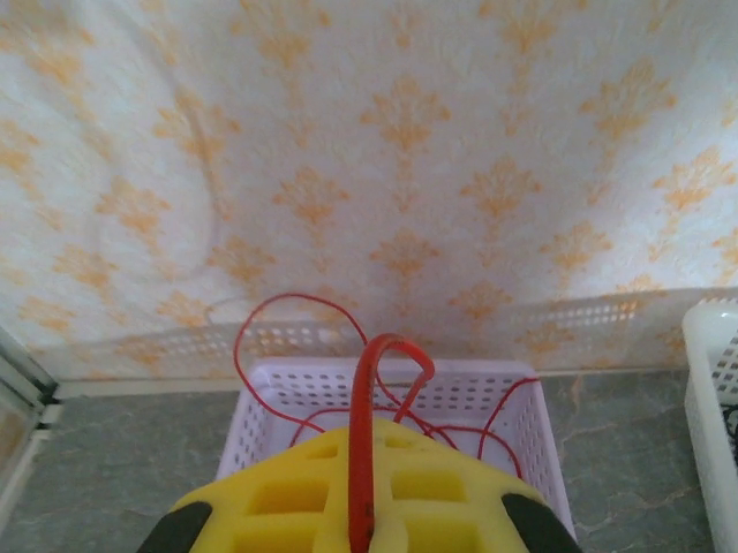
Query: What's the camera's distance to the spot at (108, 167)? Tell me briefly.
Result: 0.33 m, roughly.
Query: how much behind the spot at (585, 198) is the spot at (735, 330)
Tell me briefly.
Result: The spot at (735, 330) sits 0.05 m further back.
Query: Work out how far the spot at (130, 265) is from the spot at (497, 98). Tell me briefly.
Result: Best guess: 0.33 m.
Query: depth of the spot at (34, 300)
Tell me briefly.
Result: Roughly 0.43 m from the viewpoint.
